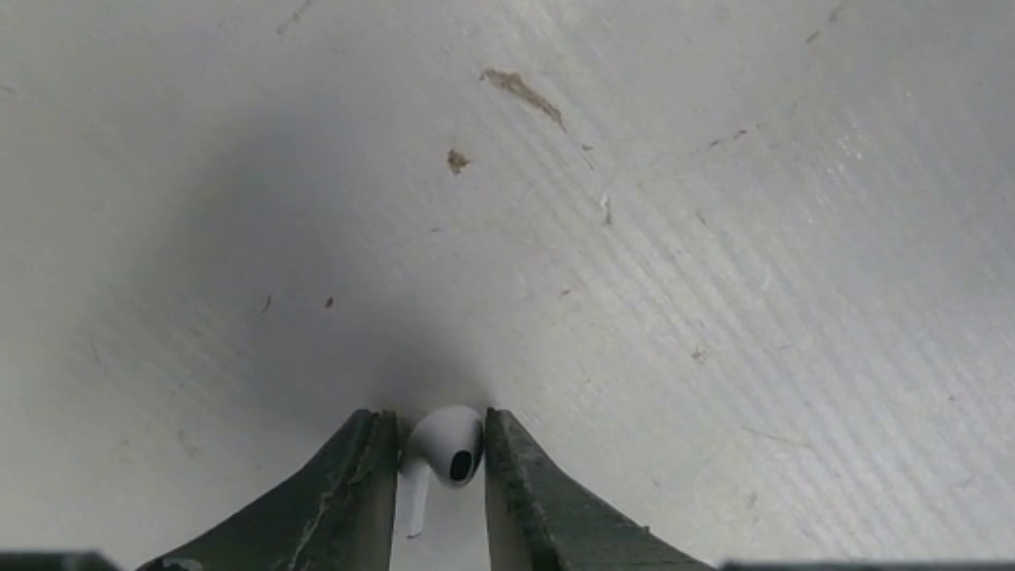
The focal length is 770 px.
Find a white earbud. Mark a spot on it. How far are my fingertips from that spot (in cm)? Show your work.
Where the fingertips would meet: pixel (435, 426), depth ~ 14.9 cm
White earbud: pixel (445, 443), depth ~ 14.9 cm
Forward = object depth - fingertip depth = 14.9 - 14.9 = 0.0 cm
Right of the fingertips ~ 0.2 cm
Down from the fingertips ~ 0.3 cm
Distance = sqrt(forward**2 + right**2 + down**2) = sqrt(0.0**2 + 0.2**2 + 0.3**2) = 0.4 cm
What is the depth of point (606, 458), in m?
0.156
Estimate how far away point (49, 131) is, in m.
0.134
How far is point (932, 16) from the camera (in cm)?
12.8
